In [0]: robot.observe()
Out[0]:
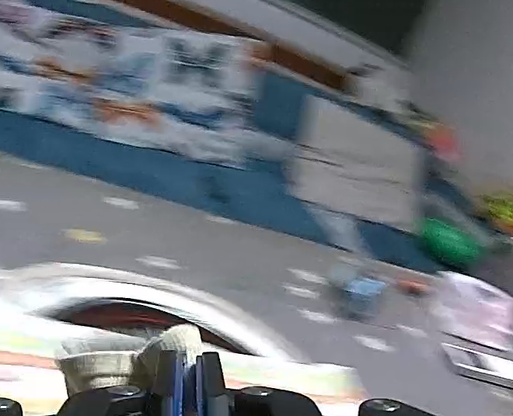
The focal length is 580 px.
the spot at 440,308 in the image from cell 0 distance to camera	0.77 metres
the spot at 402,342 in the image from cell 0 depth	0.64 metres
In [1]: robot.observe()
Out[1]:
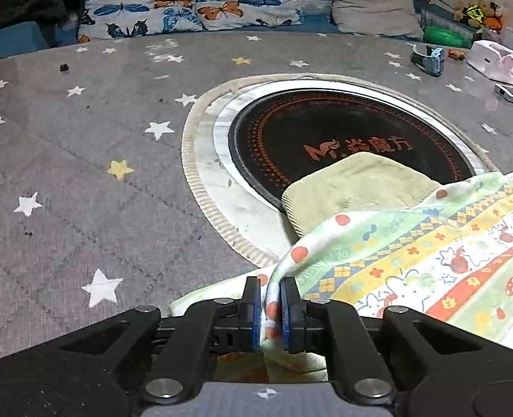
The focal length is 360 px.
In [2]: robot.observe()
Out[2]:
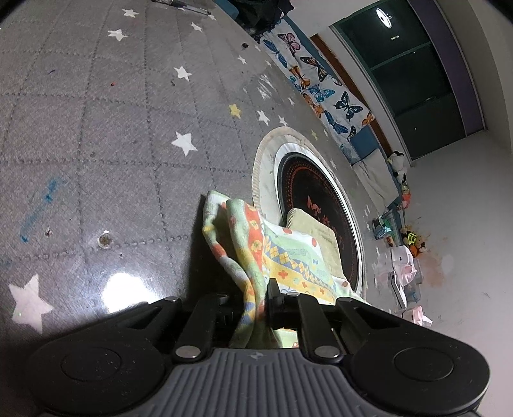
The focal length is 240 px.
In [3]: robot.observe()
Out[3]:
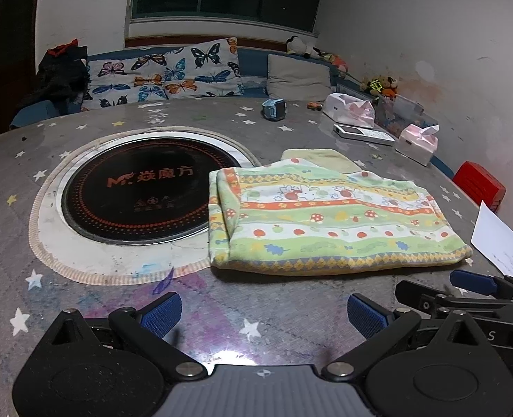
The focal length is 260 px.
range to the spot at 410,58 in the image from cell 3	1.58 metres
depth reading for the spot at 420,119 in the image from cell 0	2.68 metres
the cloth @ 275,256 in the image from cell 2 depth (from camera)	0.18 metres
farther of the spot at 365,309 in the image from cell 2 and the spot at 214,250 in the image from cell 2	the spot at 214,250 in the image from cell 2
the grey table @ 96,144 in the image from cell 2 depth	0.12 metres
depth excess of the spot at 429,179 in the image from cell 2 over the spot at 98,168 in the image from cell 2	2.23 metres
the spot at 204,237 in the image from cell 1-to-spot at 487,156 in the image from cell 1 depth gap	0.11 metres
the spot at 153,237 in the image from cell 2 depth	0.13 metres
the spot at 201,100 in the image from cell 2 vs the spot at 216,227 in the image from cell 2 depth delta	0.06 metres
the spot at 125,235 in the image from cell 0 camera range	0.57 metres
